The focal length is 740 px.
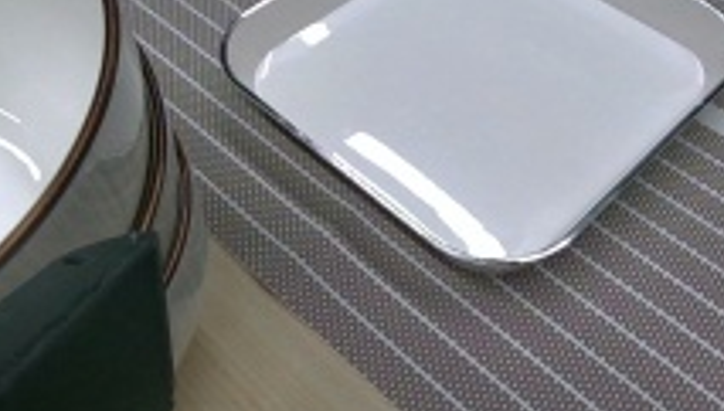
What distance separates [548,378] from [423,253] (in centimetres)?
5.6

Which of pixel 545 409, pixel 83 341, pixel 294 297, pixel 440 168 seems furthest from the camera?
pixel 440 168

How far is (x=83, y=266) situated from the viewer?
8.1 centimetres

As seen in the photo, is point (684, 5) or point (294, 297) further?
point (684, 5)

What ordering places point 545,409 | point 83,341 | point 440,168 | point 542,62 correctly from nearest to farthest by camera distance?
point 83,341
point 545,409
point 440,168
point 542,62

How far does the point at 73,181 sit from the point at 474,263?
12.8 centimetres

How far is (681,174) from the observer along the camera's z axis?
0.247m

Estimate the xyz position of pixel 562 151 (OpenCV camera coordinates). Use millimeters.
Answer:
(71, -19, 255)

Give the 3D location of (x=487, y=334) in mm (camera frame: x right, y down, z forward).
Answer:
(38, 39, 218)

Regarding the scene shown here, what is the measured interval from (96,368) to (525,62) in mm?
236

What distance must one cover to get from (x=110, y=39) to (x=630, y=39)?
0.219m

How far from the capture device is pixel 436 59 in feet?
0.940

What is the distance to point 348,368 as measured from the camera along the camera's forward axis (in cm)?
21.6

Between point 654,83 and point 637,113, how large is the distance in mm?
18

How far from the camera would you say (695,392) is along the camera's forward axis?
20.2 centimetres

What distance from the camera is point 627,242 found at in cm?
23.3

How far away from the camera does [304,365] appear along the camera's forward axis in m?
0.218

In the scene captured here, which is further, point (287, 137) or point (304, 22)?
point (304, 22)

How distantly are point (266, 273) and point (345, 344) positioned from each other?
3.6 centimetres

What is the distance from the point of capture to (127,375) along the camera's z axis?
80 millimetres

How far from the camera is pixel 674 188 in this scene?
0.799 feet

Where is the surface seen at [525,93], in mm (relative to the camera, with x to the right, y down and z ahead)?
(61, -42, 272)
